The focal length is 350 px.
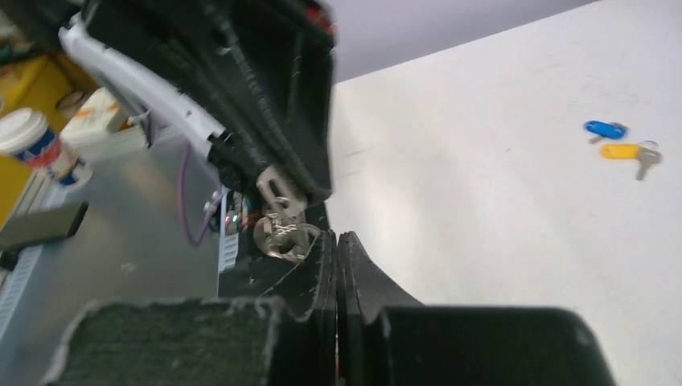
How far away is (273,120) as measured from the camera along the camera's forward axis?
159mm

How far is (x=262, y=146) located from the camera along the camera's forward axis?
0.167 m

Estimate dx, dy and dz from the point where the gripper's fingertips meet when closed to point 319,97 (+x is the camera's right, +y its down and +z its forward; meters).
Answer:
(-0.011, -0.072, 0.042)

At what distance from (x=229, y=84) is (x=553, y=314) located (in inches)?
6.11

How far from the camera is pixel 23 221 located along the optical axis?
2.080 feet

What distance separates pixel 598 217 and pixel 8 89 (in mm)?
3080

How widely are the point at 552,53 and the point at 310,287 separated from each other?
0.699 metres

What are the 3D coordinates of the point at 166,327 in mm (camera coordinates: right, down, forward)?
(-16, 12, 31)

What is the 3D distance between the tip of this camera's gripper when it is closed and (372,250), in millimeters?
304

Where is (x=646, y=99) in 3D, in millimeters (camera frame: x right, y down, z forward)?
(438, -139, 494)

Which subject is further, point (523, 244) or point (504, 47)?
point (504, 47)

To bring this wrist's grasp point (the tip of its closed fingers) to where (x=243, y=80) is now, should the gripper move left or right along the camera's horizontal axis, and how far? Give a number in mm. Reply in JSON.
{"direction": "left", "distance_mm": 42}

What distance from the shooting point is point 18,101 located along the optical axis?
2137 mm

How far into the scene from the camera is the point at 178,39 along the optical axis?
0.150 metres

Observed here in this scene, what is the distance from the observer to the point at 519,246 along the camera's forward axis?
0.403 metres

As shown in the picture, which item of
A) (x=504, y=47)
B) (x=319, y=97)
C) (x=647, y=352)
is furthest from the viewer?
(x=504, y=47)

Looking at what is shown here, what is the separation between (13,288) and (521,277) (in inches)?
29.48

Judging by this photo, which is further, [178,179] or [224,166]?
[178,179]

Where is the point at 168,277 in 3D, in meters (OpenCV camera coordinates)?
(-0.248, 0.118, 0.495)

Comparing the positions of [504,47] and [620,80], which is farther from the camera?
[504,47]

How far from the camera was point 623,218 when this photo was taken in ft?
1.297

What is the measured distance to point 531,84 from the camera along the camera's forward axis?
568mm

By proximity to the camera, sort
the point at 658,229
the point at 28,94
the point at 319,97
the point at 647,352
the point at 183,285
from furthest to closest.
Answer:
the point at 28,94, the point at 183,285, the point at 658,229, the point at 647,352, the point at 319,97

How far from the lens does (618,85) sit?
52.2 cm

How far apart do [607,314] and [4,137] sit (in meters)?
0.882

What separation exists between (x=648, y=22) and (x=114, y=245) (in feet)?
3.207

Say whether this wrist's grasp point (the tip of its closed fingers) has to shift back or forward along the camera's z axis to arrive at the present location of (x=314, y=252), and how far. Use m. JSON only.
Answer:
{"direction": "back", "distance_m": 0.037}
